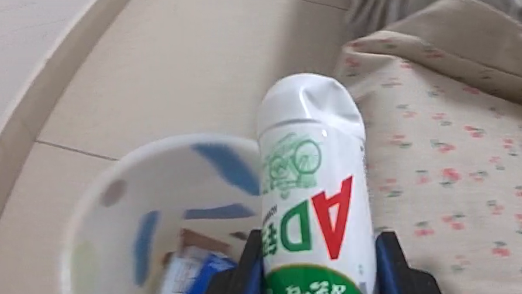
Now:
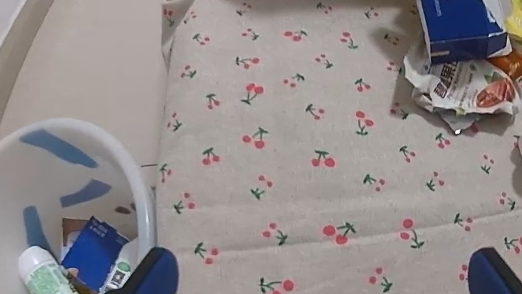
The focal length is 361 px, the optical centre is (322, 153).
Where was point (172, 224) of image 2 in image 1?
hidden
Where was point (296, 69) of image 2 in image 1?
[479, 165]
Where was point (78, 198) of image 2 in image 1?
[205, 214]
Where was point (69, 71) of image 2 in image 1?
[156, 59]
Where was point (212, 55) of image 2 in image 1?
[416, 130]
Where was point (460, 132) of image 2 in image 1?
out of view
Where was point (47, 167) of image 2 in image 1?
[200, 180]
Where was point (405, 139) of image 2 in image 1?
out of view
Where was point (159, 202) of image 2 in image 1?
hidden
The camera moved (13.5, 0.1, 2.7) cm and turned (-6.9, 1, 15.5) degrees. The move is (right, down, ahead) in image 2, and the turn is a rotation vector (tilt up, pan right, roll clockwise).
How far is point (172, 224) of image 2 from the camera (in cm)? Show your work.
In image 1: hidden, so can't triangulate
Depth by eye ≈ 18.3 cm
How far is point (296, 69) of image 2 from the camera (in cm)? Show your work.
In image 1: (479, 165)
Lens distortion: too large to triangulate
Depth by eye ≈ 24.7 cm
